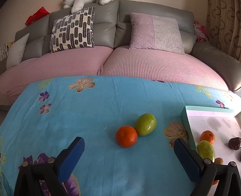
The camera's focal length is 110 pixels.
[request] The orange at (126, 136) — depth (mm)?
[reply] Maybe 172 mm.
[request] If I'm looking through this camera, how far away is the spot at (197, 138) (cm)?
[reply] The camera is 18.0 cm from the spot at (197, 138).
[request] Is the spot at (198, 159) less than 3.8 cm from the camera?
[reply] No
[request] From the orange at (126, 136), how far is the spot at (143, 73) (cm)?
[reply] roughly 30.5 cm
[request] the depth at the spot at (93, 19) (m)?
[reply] Depth: 0.704 m.
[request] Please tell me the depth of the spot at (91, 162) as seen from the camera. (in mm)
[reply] I'd estimate 156 mm.
